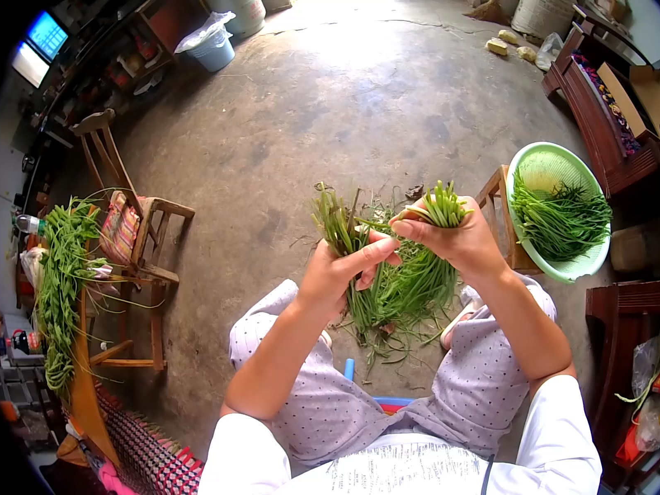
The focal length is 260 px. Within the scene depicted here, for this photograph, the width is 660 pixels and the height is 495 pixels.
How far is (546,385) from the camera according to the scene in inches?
8.06

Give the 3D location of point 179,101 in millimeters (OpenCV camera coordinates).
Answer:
(-998, -925, 1223)

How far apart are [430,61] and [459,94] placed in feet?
0.836

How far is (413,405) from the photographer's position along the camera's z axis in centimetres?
43.1

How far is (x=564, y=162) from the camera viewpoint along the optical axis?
407 mm

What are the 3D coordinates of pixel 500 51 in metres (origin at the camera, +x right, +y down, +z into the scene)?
(0.900, -1.094, 0.833)

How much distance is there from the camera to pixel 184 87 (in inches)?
47.66

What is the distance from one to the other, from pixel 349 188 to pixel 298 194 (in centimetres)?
19.6

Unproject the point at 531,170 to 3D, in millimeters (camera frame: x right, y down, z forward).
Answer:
(496, -197, 464)

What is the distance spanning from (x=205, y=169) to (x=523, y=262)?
1.260 metres

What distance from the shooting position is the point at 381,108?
919 millimetres

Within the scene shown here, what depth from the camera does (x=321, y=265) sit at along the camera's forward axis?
0.265 metres

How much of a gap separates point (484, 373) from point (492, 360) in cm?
2.9

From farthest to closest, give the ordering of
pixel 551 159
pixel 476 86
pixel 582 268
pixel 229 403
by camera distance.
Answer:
1. pixel 476 86
2. pixel 551 159
3. pixel 582 268
4. pixel 229 403

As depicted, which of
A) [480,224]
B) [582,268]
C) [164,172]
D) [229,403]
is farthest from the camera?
[164,172]

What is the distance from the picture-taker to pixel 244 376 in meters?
0.285

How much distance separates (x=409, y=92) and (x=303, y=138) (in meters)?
0.499

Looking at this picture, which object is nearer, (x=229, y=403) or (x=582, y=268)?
(x=229, y=403)

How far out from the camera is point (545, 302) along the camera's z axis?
28.7cm

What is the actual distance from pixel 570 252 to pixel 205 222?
1.263m

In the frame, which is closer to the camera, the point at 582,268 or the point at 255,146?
the point at 582,268

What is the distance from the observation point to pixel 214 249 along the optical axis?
0.964 meters
